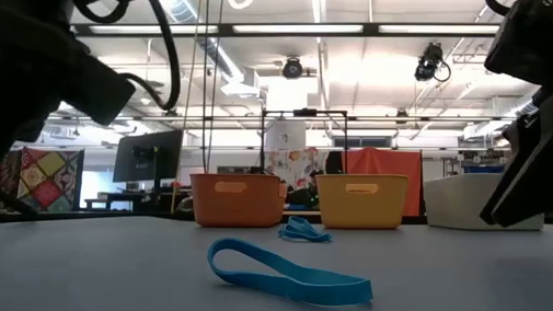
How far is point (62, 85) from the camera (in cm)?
30.1
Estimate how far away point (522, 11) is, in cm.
21.1
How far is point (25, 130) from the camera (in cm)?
28.4
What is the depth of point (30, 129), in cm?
28.8
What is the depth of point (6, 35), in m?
0.206
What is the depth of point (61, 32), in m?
0.227
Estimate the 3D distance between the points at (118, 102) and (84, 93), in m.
0.026
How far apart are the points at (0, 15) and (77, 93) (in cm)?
10.6
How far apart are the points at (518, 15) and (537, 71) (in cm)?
4.8
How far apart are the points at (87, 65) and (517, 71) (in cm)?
33.9
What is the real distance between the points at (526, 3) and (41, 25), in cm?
29.4
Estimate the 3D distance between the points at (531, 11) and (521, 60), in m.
0.040
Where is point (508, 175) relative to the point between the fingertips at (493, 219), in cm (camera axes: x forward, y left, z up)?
1.8, -1.9, 2.8
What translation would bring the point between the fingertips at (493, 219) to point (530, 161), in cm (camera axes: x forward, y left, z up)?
-2.2, -1.2, 3.7
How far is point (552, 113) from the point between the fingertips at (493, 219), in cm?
7.4
